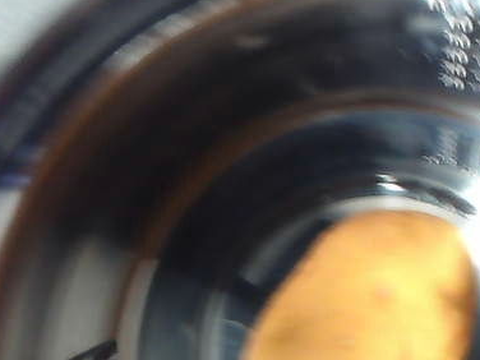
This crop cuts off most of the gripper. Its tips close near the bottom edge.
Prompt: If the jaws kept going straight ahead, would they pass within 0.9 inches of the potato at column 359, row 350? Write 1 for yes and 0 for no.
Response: 1

